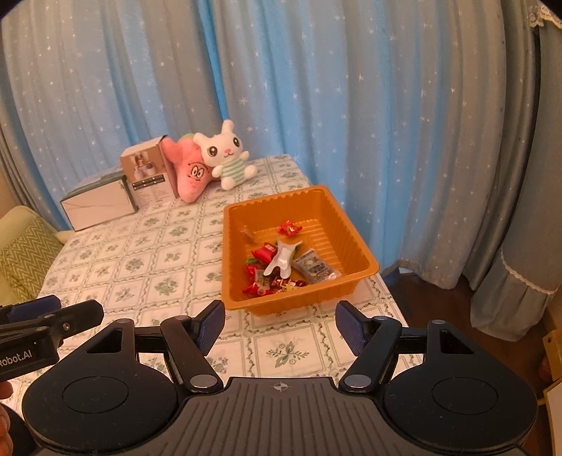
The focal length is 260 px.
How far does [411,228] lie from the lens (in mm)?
1129

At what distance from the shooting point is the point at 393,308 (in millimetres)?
346

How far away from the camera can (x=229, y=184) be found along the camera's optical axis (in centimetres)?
69.1

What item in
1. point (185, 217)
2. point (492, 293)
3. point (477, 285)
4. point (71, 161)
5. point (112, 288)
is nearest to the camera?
point (112, 288)

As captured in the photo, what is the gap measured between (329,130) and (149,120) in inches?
27.00

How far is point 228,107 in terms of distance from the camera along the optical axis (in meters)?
0.776

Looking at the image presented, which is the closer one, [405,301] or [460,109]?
[460,109]

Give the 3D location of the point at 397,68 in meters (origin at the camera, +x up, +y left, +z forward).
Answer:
(0.584, -0.395, 0.676)

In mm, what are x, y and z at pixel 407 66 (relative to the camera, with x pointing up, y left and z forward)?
(598, -434, 665)

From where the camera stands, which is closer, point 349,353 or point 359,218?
point 349,353

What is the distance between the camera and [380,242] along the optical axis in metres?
1.118

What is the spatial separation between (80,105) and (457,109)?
4.982ft

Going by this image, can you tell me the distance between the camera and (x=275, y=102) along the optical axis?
2.578 ft

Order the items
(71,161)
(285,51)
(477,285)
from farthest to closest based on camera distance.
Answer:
(477,285) > (71,161) > (285,51)

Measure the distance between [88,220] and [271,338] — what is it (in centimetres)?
73.0

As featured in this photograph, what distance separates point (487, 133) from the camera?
68.2 centimetres

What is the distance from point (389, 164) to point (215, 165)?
24.94 inches

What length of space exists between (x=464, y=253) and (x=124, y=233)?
4.431ft

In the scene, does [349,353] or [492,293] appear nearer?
[349,353]

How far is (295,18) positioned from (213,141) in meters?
0.506

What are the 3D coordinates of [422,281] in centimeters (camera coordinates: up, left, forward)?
(-20.6, -77.0, 126.5)

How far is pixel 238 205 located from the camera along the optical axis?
0.521m

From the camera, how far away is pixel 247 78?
0.715 m
